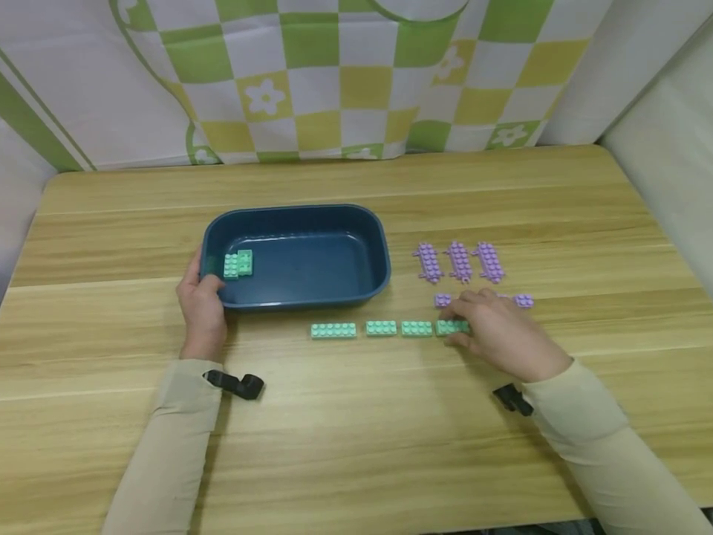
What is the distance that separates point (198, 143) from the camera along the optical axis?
58.8cm

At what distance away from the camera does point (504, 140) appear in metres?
0.668

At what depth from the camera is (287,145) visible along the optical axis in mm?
579

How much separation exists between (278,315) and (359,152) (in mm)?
343

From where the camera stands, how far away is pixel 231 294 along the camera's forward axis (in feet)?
1.642

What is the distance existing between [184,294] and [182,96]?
0.315m

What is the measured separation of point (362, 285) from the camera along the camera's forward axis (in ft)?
1.706

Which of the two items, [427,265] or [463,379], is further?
[427,265]

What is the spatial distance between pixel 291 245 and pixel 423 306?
21.4 centimetres

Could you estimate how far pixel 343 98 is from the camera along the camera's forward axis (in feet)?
1.759

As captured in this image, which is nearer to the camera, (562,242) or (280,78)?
(280,78)

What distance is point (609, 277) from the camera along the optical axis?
558 mm

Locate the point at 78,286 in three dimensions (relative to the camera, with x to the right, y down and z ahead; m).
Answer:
(-0.397, 0.031, 0.476)

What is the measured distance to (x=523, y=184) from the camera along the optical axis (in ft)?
2.149

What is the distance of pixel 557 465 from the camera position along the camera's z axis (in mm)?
434

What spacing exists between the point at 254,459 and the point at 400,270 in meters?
0.334

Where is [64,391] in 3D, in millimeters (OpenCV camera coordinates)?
(-364, 172, 414)

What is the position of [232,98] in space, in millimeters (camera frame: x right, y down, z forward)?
(-175, -265, 492)

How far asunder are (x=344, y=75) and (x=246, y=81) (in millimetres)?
137

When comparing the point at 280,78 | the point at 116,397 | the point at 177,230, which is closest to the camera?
the point at 116,397

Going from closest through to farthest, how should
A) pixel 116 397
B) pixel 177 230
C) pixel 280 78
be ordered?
pixel 116 397 → pixel 280 78 → pixel 177 230

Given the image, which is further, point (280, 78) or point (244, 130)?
point (244, 130)

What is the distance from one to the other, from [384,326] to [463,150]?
408 millimetres
